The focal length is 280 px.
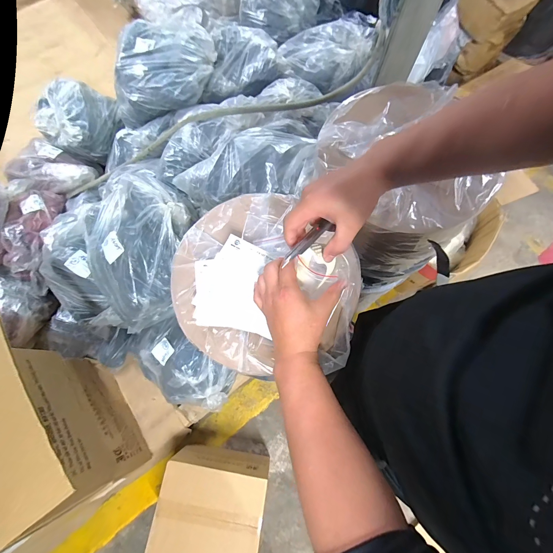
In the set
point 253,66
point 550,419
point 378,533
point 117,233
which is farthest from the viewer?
point 253,66

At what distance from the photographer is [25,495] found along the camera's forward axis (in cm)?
48.1

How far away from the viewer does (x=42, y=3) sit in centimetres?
163.1

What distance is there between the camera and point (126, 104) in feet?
3.599

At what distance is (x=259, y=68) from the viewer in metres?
1.010

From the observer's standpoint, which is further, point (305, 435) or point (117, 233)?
point (117, 233)

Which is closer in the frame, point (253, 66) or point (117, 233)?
point (117, 233)

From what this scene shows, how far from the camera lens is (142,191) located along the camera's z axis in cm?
79.2

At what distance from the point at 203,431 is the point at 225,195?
919 mm

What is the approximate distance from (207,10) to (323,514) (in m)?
1.859

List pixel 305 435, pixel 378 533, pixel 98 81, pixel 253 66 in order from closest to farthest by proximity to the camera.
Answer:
pixel 378 533 < pixel 305 435 < pixel 253 66 < pixel 98 81

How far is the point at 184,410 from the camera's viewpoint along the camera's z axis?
3.443 ft

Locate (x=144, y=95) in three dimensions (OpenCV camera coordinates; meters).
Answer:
(-0.486, -0.668, 1.033)

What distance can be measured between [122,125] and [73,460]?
4.096 feet

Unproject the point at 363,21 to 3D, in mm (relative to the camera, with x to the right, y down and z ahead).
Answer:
(366, -1076, 1179)

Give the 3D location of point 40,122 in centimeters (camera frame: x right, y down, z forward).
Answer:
(-94.8, -61.9, 112.3)

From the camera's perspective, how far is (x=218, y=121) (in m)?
0.867

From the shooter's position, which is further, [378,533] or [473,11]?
[473,11]

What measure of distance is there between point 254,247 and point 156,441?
0.941 meters

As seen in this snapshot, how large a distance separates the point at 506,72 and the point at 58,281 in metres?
1.903

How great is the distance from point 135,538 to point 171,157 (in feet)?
4.347

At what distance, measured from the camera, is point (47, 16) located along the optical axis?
5.282ft

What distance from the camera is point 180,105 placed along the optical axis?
3.530 ft
